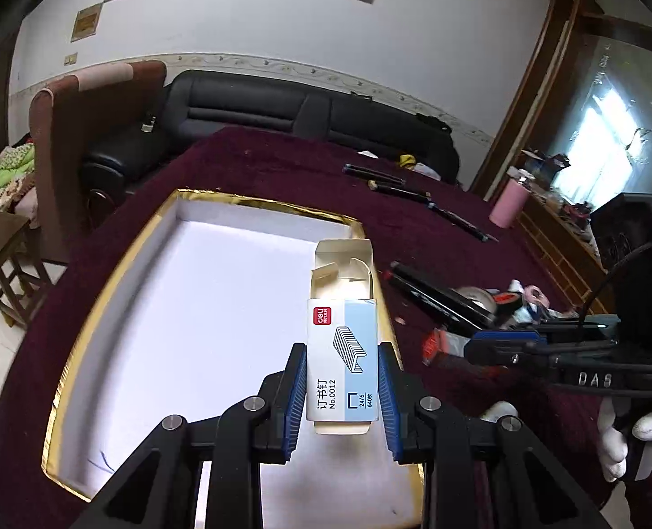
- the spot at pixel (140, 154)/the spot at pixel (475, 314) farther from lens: The spot at pixel (140, 154).
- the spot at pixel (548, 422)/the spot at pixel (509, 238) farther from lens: The spot at pixel (509, 238).
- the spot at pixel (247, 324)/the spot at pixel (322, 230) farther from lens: The spot at pixel (322, 230).
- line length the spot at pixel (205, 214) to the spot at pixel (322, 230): 0.14 metres.
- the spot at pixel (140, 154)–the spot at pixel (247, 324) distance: 1.21 metres.
